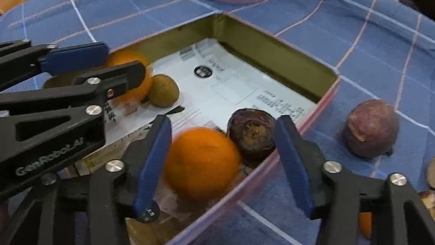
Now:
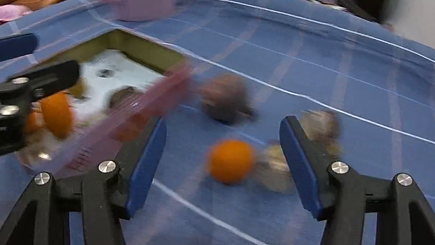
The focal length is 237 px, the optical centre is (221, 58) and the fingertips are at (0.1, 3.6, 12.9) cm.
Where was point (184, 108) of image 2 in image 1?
[318, 135]
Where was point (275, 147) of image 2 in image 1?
[426, 197]
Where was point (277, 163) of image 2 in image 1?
out of view
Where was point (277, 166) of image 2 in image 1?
out of view
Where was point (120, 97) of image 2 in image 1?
[253, 122]
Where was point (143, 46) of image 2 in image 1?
[252, 40]
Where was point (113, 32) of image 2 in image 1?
[215, 17]
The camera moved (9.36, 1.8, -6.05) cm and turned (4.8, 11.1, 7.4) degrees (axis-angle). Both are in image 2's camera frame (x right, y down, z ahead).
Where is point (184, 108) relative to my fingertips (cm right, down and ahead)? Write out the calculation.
In image 1: (318, 135)
Lens distortion: too large to triangulate
Depth by eye ≈ 25.1 cm
Right of the camera = (x − centre x) × depth / focal length = (184 − 221) × 25.1 / 237 = -3.9 cm
Down from the camera = (y − centre y) × depth / focal length = (108 − 58) × 25.1 / 237 = 5.3 cm
Offset = (right, down, depth) − fingertips = (-3.9, 5.3, 25.1) − (0.1, 3.6, 12.9) = (-4.0, 1.7, 12.2) cm
If I closed now, would that point be between the fingertips? no
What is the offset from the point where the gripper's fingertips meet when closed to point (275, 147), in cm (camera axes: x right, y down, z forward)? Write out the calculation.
In image 1: (426, 197)
Lens distortion: too large to triangulate
Depth by eye ≈ 18.0 cm
Right of the camera ≈ 4.4 cm
Down from the camera ≈ 7.2 cm
Offset = (right, down, depth) − fingertips = (4.4, 7.2, 18.0) − (0.1, 3.6, 12.9) = (4.3, 3.6, 5.1) cm
If I closed now, would that point be between the fingertips? no
